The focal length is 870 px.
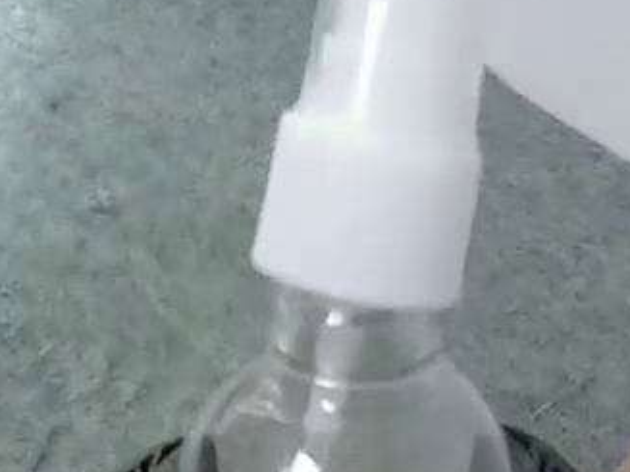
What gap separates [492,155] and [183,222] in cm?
17.4

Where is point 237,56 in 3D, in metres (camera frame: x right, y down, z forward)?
(-0.043, -0.102, 0.506)

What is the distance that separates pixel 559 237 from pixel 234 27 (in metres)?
0.230

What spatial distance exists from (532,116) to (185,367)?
260 millimetres

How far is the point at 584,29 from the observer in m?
0.467

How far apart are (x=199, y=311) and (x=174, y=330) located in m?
0.015

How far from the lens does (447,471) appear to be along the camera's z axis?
103mm

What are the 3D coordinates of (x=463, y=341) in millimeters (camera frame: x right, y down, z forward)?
(66, 48, 384)

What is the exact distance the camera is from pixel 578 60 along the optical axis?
47.7 centimetres

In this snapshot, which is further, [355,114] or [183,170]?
[183,170]

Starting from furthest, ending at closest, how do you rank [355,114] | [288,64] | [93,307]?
[288,64]
[93,307]
[355,114]

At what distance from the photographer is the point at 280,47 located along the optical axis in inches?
20.40

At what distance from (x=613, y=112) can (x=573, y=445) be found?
0.677 feet

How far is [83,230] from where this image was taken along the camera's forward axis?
0.400 meters

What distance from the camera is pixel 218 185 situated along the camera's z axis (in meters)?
0.430

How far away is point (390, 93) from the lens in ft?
0.285

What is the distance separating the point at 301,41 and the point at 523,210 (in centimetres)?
17.3

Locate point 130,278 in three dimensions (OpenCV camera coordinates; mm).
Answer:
(-80, 19, 383)

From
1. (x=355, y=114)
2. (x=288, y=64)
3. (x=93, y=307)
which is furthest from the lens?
(x=288, y=64)

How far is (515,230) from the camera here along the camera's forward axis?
1.426 feet

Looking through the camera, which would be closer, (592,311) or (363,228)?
(363,228)

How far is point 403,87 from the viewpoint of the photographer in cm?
8.7

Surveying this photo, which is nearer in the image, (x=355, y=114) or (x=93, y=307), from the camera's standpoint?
(x=355, y=114)
